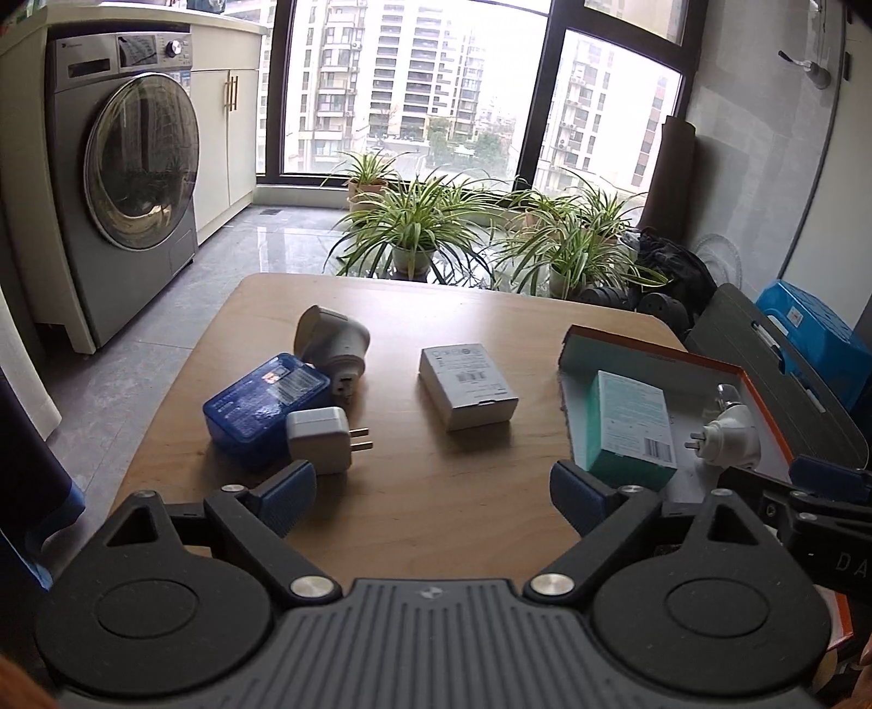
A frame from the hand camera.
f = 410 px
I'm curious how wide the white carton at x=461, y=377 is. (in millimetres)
About 60 millimetres, judging by the image.
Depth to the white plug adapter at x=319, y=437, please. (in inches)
9.4 inches, roughly.
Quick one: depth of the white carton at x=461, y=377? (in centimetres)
Depth: 32.0 centimetres.
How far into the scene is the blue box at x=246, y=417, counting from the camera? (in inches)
That's 9.8 inches.
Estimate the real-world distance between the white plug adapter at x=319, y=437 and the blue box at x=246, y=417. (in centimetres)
About 5.6 centimetres apart.
